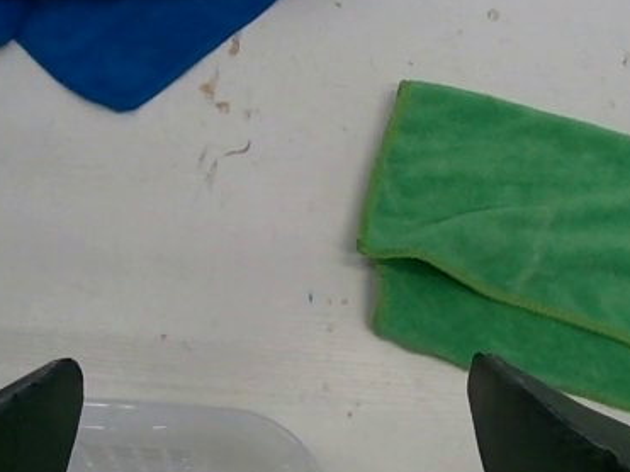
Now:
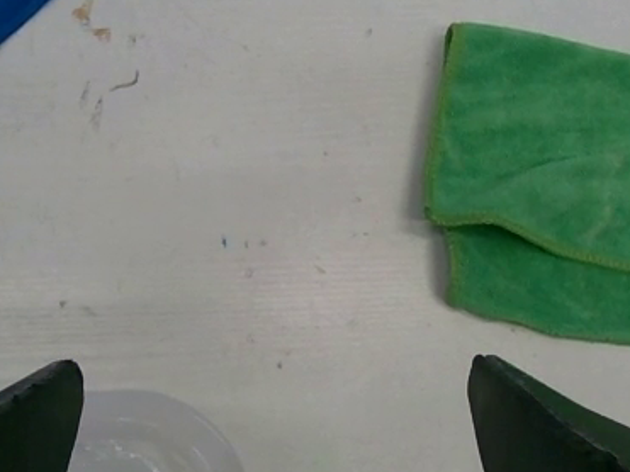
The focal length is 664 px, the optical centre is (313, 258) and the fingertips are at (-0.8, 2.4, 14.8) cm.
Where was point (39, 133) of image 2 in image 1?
[161, 186]
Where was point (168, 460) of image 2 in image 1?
out of view
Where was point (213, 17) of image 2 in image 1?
[318, 101]
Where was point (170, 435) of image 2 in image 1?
[263, 457]
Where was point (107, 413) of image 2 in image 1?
[203, 433]
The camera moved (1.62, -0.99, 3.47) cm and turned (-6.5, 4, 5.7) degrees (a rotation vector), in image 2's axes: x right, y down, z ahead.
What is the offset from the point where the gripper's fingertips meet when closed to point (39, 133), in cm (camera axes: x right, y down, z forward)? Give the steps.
In image 1: (161, 186)
Lens distortion: small
With the camera's turn undone = (161, 186) rotated by (6.5, -4, -5.7) degrees = (98, 125)
Shift in x = 98 − 39 = 59 px
Pixels from centre = 98 − 313 = -215 px
Depth = (focal length × move right − pixels from centre × move ahead) ÷ shift = (664 × 1.62 − (-215) × 3.47) ÷ 59 = (1075.68 − (-746.05)) ÷ 59 = 1821.73 ÷ 59 = 30.9 cm
Right of the camera = (x − centre x) × depth ÷ focal length = (39 − 313) × 30.9 ÷ 664 = -12.8 cm
Down from the camera = (y − centre y) × depth ÷ focal length = (133 − 258) × 30.9 ÷ 664 = -5.8 cm
Offset = (right, down, depth) − fingertips = (-12.8, -5.8, 30.9) − (-0.8, 2.4, 14.8) = (-12.0, -8.2, 16.1) cm
Between the fingers? no
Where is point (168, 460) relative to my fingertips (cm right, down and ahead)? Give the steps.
In image 1: out of view, so can't triangulate
Depth by eye ≈ 20.9 cm
Right of the camera = (x − centre x) × depth ÷ focal length = (168 − 313) × 20.9 ÷ 664 = -4.6 cm
Down from the camera = (y − centre y) × depth ÷ focal length = (460 − 258) × 20.9 ÷ 664 = 6.4 cm
Offset = (right, down, depth) − fingertips = (-4.6, 6.4, 20.9) − (-0.8, 2.4, 14.8) = (-3.8, 4.0, 6.1) cm
Between the fingers? no
